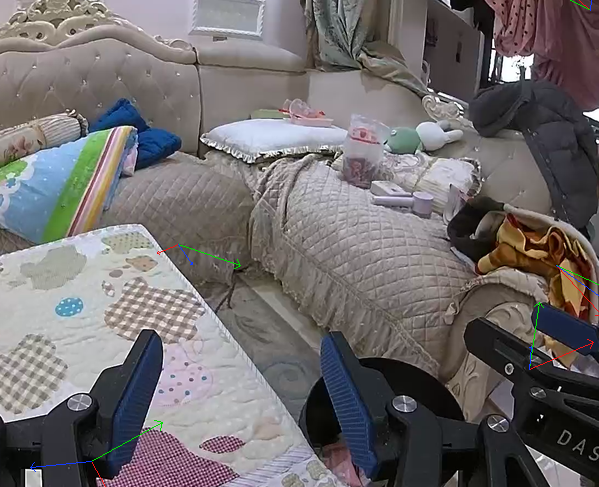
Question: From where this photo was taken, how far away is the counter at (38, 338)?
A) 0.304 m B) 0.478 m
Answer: A

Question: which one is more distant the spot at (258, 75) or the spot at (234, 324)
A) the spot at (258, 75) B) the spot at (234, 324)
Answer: A

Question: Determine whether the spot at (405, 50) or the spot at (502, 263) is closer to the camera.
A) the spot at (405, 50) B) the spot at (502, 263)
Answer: B

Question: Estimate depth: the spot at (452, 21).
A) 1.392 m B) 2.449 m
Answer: B

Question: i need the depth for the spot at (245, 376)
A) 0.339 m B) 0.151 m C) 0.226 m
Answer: A

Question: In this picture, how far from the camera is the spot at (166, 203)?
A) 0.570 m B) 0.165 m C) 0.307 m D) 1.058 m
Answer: D

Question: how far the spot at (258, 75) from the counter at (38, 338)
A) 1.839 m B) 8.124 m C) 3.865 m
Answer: A

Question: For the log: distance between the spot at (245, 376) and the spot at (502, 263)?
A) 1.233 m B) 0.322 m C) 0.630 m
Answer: C

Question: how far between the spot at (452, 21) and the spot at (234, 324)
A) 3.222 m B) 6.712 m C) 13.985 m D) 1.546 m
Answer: A

